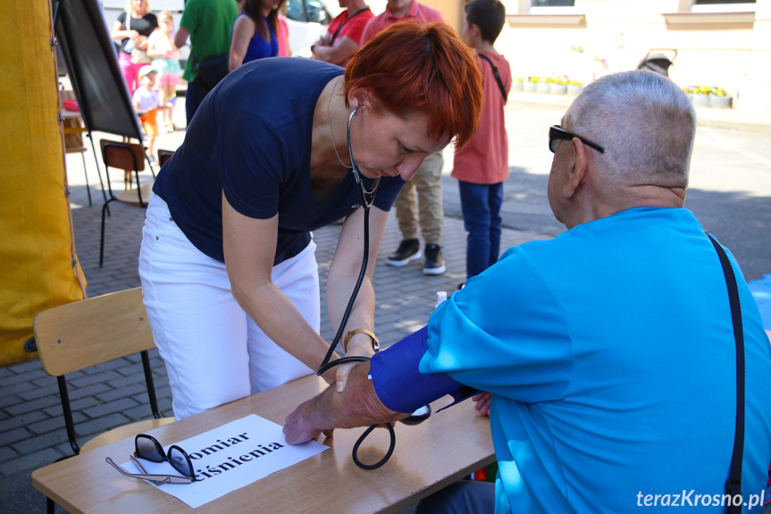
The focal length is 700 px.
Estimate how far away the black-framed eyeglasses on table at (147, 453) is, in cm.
160.7
